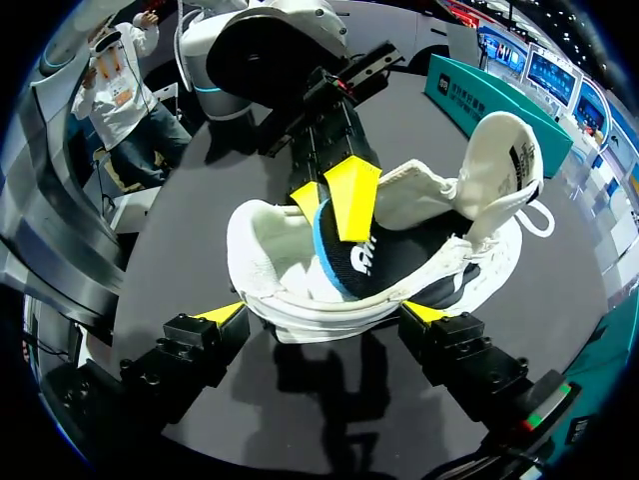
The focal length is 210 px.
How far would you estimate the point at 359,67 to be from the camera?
9.8 centimetres

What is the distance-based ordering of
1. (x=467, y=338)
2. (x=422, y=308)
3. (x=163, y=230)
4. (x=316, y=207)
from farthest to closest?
(x=163, y=230), (x=316, y=207), (x=422, y=308), (x=467, y=338)

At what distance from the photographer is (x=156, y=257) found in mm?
218

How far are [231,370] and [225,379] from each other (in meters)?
0.012

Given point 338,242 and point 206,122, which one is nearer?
point 338,242

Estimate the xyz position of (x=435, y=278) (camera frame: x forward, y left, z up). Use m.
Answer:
(0.097, -0.058, -0.025)

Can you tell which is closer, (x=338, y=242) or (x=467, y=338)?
(x=467, y=338)

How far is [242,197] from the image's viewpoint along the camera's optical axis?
0.267 meters

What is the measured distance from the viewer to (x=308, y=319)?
0.102m

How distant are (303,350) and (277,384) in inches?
1.62

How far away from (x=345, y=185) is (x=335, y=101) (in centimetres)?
5.7

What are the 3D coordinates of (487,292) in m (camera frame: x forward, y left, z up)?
(0.147, -0.152, -0.058)

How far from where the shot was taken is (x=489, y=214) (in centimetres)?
8.0

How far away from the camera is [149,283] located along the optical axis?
7.76 inches

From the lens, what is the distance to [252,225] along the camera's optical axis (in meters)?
0.094

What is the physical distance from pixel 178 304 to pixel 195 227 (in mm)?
104

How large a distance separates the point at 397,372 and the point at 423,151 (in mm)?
327

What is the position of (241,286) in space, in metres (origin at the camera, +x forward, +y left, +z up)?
(0.094, 0.040, -0.027)

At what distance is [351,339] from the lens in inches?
6.65

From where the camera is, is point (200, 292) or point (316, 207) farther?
point (200, 292)

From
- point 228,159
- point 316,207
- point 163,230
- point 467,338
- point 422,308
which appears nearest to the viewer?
point 467,338

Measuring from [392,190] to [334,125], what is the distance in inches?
2.11

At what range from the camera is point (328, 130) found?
0.112 m
